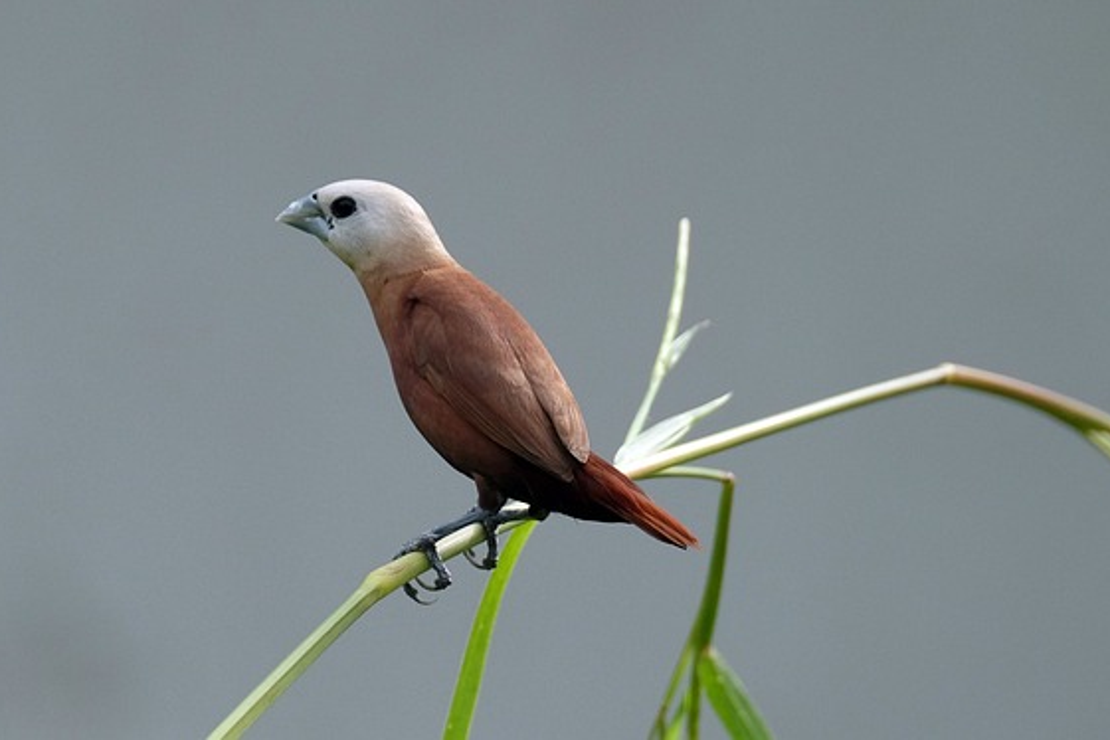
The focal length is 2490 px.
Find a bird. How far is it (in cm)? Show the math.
Pixel: (471, 374)
Edges: (329, 185), (673, 545)
Apparent size = √((673 − 329)² + (545 − 185)²) = 498 px
True size ≈ 10.0 cm
Depth = focal length × true size / apparent size = 2490 × 10.0 / 498 = 50.0 cm
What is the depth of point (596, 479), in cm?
49.0
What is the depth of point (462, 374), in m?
0.493
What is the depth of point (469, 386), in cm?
49.2
